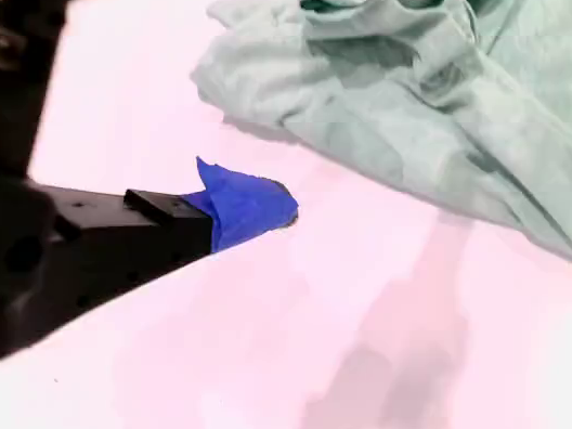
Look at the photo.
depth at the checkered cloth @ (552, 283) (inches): not in the image
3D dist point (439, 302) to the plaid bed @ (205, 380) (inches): plaid bed not visible
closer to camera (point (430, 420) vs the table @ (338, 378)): point (430, 420)
